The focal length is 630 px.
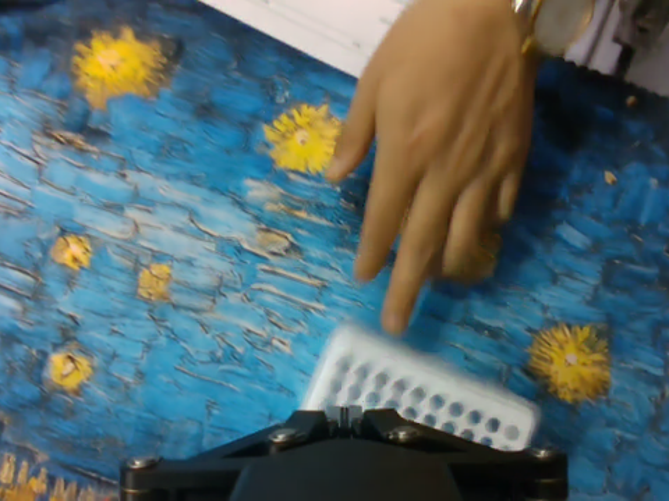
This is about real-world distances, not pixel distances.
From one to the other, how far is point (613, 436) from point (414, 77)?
0.815 feet

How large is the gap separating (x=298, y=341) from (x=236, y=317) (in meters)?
0.041

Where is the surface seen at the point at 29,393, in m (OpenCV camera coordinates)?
(-0.183, 0.086, 0.390)

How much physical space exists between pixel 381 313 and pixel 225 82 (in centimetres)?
17.2

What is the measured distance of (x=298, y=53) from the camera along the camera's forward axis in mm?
389

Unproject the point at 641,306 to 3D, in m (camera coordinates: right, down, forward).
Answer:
(0.188, 0.035, 0.381)

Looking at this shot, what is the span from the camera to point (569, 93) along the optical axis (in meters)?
0.384

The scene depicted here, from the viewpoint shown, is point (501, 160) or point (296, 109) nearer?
point (501, 160)

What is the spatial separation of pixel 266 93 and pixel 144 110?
0.248 feet

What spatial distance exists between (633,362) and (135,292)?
12.03 inches

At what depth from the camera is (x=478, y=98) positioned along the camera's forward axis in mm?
303

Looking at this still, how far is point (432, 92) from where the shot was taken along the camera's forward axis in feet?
0.984

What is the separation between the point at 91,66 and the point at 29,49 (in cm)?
3.8

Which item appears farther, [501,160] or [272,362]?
[272,362]

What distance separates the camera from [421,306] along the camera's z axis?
0.384 meters

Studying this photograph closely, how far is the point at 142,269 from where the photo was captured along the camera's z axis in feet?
1.273

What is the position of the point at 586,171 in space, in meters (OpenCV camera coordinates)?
(0.155, -0.048, 0.383)

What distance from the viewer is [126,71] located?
0.391 m

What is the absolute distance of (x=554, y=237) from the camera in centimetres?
38.3

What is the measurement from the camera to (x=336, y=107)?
38.8cm
